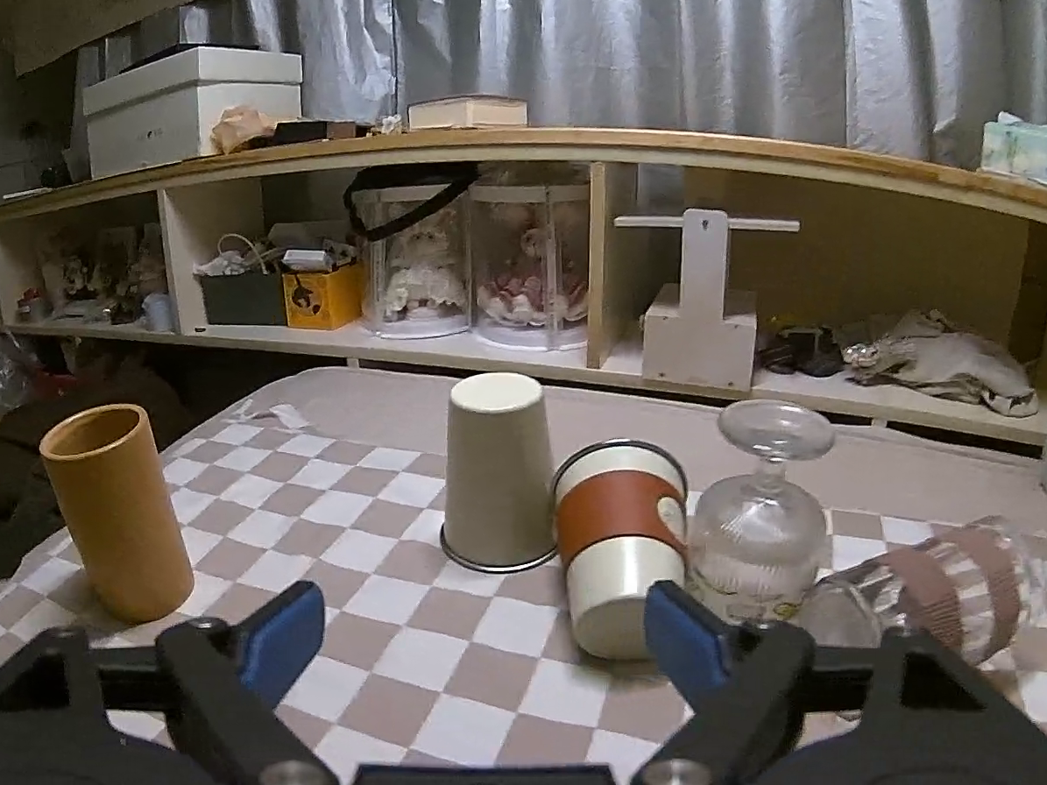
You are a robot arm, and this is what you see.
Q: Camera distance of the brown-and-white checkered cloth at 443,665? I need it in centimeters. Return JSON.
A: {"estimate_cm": 33.5}
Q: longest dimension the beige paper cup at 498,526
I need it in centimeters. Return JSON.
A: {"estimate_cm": 12.5}
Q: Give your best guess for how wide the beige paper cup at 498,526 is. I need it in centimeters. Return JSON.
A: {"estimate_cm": 6.4}
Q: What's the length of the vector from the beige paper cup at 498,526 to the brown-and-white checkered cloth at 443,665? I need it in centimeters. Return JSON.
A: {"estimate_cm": 9.8}
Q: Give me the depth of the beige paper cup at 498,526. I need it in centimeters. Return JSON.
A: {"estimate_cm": 40.0}
